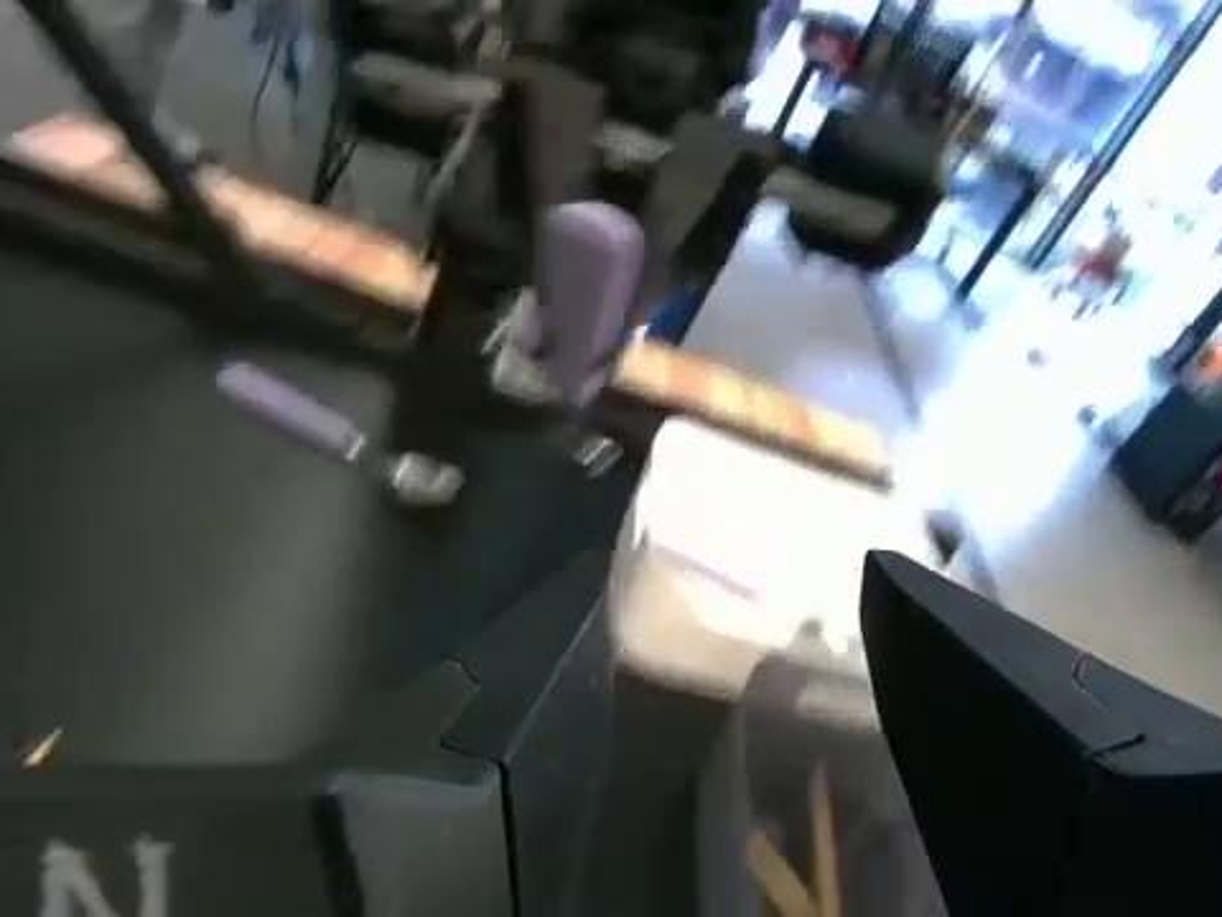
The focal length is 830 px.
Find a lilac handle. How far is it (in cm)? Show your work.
Location: (245, 383)
Opposite edges: (223, 371), (359, 450)
Apparent span = √((359 - 223)² + (450 - 371)²) = 157 px
Real span ≈ 10.0 cm
Depth = focal length · real span / apparent span = 830 · 10.0 / 157 = 52.9 cm
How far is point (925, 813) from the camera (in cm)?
8.8
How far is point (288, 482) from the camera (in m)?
0.474
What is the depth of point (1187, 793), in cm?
5.3
